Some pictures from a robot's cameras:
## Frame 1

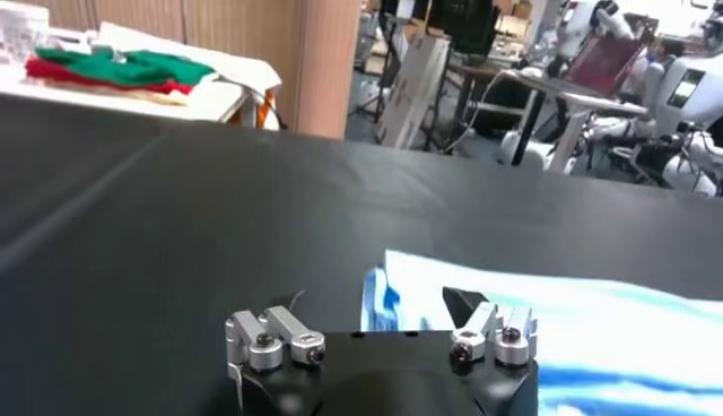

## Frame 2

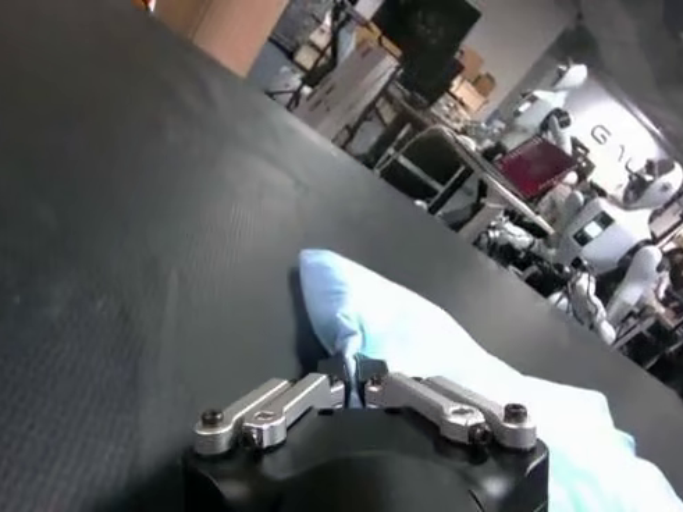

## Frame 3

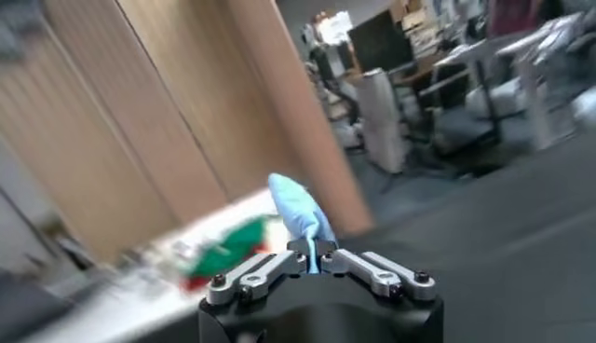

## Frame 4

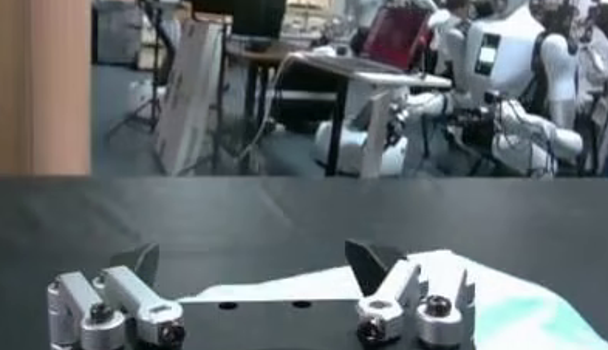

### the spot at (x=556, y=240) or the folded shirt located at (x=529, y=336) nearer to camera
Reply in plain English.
Of the spot at (x=556, y=240) and the folded shirt located at (x=529, y=336), nearest the camera position is the folded shirt located at (x=529, y=336).

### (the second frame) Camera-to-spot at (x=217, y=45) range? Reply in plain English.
From the look of it, the spot at (x=217, y=45) is 1502 mm from the camera.

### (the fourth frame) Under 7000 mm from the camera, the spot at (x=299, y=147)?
yes

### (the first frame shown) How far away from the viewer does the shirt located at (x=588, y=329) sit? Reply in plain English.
The image puts the shirt located at (x=588, y=329) at a depth of 274 mm.

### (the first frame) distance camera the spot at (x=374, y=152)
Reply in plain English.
The camera is separated from the spot at (x=374, y=152) by 547 mm.

